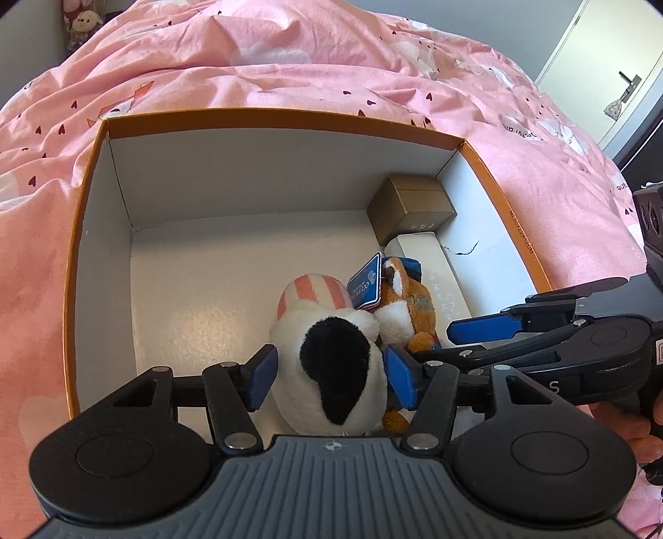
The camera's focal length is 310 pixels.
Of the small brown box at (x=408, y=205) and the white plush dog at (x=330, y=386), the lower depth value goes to the white plush dog.
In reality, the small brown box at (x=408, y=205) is 2.2 inches wide.
